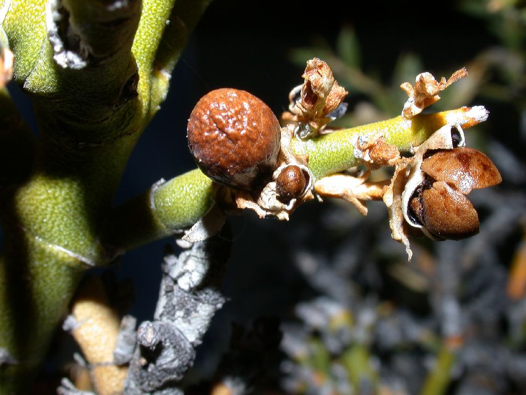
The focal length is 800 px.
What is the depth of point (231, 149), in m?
0.061
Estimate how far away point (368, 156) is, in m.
0.067
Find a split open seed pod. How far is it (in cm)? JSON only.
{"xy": [446, 185], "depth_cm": 6.2}
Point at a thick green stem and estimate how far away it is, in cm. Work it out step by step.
Location: (320, 164)
Edges: (106, 230), (474, 107)
Span in pixels = √((474 − 106)² + (230 − 107)²) = 388 px
Real span ≈ 3.4 cm
Depth = focal length × real span ÷ span in pixels = 800 × 3.4 ÷ 388 = 7.0 cm
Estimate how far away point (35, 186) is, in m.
0.077
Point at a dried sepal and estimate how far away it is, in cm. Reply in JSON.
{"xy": [396, 204], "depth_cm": 6.7}
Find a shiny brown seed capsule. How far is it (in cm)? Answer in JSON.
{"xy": [234, 138], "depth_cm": 6.1}
